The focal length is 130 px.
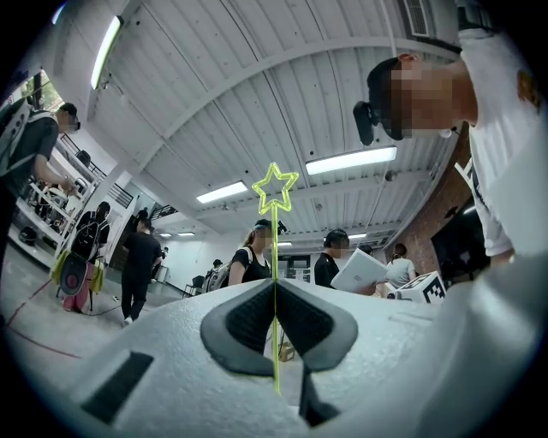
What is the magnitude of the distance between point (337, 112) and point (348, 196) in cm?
174.5

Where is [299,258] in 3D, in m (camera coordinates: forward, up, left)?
(4.685, -1.611, -0.989)

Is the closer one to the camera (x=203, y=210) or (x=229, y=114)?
(x=229, y=114)

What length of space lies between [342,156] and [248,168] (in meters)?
1.529

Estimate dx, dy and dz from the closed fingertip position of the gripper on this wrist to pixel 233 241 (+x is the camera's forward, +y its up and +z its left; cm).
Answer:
(392.1, -76.9, 129.9)

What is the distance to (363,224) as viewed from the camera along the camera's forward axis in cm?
338.1

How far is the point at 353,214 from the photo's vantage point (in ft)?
9.936

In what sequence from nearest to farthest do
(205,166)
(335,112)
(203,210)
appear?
(335,112) < (205,166) < (203,210)

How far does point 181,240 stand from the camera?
16.135 ft

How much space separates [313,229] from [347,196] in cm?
166.3

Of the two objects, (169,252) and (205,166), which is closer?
(205,166)

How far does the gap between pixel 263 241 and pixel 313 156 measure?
1646mm

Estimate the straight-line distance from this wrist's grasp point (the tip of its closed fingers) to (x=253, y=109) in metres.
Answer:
1.921

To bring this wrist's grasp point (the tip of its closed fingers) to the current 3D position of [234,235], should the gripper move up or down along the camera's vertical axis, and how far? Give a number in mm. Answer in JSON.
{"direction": "down", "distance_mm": 588}

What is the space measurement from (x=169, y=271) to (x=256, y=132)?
19.839 ft

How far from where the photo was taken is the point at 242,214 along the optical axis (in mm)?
3508

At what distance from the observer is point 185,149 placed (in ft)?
6.170

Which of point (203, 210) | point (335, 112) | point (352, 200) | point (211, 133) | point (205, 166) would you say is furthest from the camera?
point (203, 210)

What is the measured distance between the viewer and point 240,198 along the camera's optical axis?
297.0 cm

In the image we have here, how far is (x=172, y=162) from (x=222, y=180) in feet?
3.698

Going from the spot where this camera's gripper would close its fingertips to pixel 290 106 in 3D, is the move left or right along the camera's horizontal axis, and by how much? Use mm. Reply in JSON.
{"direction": "right", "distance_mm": 211}

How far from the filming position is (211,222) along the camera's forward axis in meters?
4.171

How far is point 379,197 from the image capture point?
2212 millimetres

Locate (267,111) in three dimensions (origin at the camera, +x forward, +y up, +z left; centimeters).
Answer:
(137.8, 134.3, 7.1)

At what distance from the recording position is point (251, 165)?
2.143m

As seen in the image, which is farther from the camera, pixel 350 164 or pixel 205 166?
pixel 205 166

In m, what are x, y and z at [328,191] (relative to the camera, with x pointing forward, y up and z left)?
(2.251, 0.468, -1.022)
